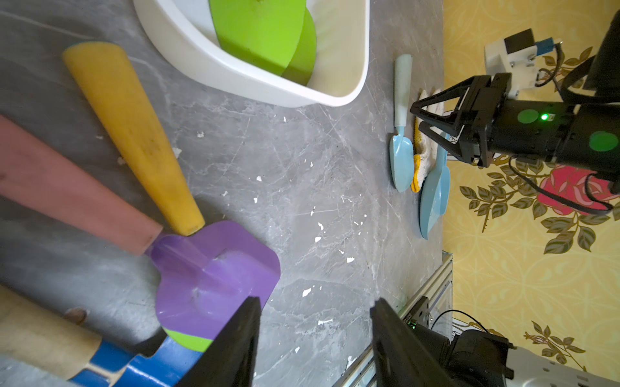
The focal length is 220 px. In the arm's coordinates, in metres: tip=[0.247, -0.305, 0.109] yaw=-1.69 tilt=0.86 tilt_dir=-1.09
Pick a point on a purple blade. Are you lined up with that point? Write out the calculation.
Purple blade: at (216, 266)
Spot straight below the gripper: (237, 265)
Error right in the picture ≈ -0.014 m
Error up in the picture ≈ 0.003 m
Picture right, in the arm's axes = (cos(yaw), sin(yaw)) = (cos(-1.69), sin(-1.69)) = (-0.119, -0.993)
Picture up, in the arm's axes = (-sin(yaw), cos(yaw)) = (0.993, -0.119)
Move = error right × picture right + error up × picture up = -0.014 × (-0.119, -0.993) + 0.003 × (0.993, -0.119) = (0.005, 0.014) m
New position = tip + move = (0.247, -0.305) + (0.005, 0.014) = (0.252, -0.291) m
Length of the move = √(0.005² + 0.014²) = 0.015 m
Lined up (within 0.02 m)? 0.015 < 0.02, so yes
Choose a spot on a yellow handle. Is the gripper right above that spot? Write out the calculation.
Yellow handle: at (98, 62)
Spot straight below the gripper: (237, 265)
Error right in the picture ≈ -0.066 m
Error up in the picture ≈ 0.106 m
Picture right, in the arm's axes = (cos(yaw), sin(yaw)) = (cos(-1.69), sin(-1.69)) = (-0.119, -0.993)
Picture up, in the arm's axes = (-sin(yaw), cos(yaw)) = (0.993, -0.119)
Move = error right × picture right + error up × picture up = -0.066 × (-0.119, -0.993) + 0.106 × (0.993, -0.119) = (0.113, 0.053) m
New position = tip + move = (0.247, -0.305) + (0.113, 0.053) = (0.360, -0.252) m
Length of the move = √(0.113² + 0.053²) = 0.125 m
Lined up (within 0.02 m)? 0.125 ≥ 0.02, so no
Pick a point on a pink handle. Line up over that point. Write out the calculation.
Pink handle: at (123, 226)
Spot straight below the gripper: (237, 265)
Error right in the picture ≈ -0.058 m
Error up in the picture ≈ 0.032 m
Picture right, in the arm's axes = (cos(yaw), sin(yaw)) = (cos(-1.69), sin(-1.69)) = (-0.119, -0.993)
Picture up, in the arm's axes = (-sin(yaw), cos(yaw)) = (0.993, -0.119)
Move = error right × picture right + error up × picture up = -0.058 × (-0.119, -0.993) + 0.032 × (0.993, -0.119) = (0.039, 0.054) m
New position = tip + move = (0.247, -0.305) + (0.039, 0.054) = (0.286, -0.251) m
Length of the move = √(0.039² + 0.054²) = 0.067 m
Already lined up (within 0.02 m)? 0.067 ≥ 0.02, so no
